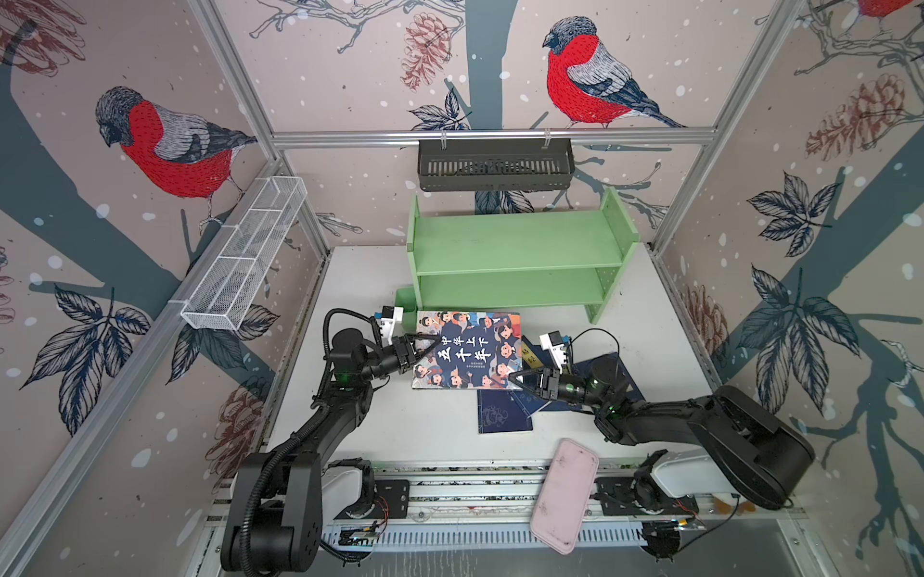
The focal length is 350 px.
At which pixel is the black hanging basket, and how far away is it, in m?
(444, 165), 0.950 m
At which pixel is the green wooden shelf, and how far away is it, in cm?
(523, 259), 81.8 cm
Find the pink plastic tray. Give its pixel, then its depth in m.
(564, 502), 0.717 m
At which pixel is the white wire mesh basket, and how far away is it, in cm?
(221, 300), 70.7 cm
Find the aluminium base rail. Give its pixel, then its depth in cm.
(454, 504), 74.7 cm
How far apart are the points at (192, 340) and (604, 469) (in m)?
0.926
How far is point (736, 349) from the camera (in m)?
0.894
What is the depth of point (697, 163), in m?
0.998
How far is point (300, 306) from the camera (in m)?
1.141
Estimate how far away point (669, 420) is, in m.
0.541
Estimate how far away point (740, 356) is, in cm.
87.8
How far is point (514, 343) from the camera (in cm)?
77.7
